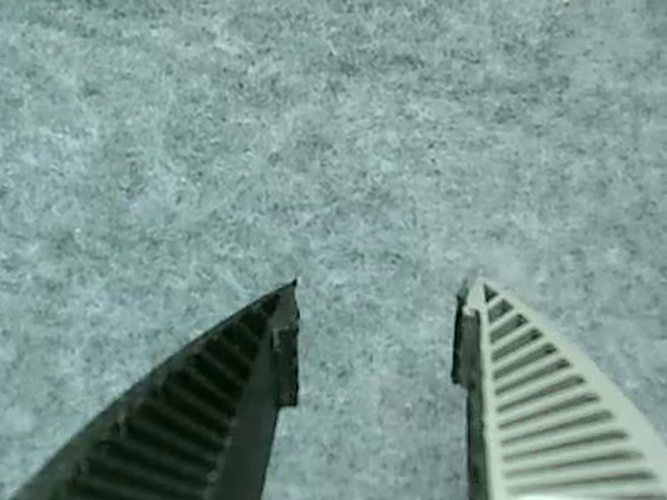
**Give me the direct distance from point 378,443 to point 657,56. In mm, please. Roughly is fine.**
88

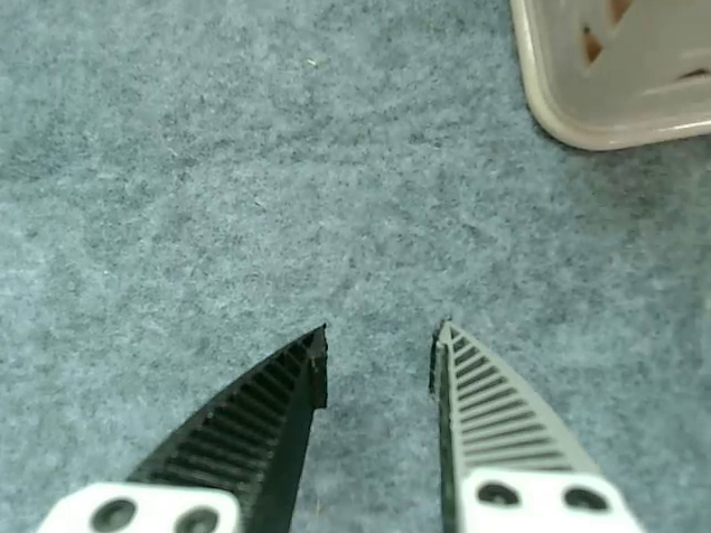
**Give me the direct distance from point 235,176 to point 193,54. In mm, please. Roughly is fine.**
36

